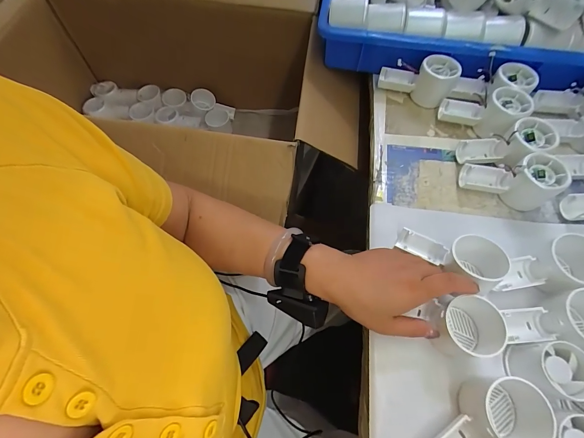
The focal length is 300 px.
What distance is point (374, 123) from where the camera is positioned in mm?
488

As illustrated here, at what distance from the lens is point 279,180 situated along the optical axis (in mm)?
457

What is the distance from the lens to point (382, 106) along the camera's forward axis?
1.636 ft

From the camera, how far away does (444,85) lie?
18.78 inches

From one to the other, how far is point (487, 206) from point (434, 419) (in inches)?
11.15

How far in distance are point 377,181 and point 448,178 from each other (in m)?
0.10

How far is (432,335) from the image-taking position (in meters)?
0.31

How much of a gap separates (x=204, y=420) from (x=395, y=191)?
1.159 feet

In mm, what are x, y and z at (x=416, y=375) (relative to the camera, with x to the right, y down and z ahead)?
(131, 165, 318)

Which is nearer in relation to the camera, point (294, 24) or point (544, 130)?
point (544, 130)

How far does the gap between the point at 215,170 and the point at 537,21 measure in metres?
0.53

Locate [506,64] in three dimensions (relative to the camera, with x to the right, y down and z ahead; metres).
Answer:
(0.329, -0.237, 0.465)

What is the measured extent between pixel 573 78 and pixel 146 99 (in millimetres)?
852

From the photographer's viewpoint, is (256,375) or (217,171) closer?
(256,375)

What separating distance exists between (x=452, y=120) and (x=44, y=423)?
0.55 m

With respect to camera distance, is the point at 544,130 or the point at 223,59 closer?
the point at 544,130

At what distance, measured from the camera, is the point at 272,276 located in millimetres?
348

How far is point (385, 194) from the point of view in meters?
0.43

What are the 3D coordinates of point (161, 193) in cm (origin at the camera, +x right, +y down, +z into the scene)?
(-12.5, -2.4, 29.0)

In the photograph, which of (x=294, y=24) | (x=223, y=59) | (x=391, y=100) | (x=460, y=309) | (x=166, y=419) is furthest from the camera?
(x=223, y=59)

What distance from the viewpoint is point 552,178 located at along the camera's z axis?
1.274ft

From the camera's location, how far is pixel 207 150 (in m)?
0.45

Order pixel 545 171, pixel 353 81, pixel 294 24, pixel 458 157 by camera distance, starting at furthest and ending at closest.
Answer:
1. pixel 294 24
2. pixel 353 81
3. pixel 458 157
4. pixel 545 171
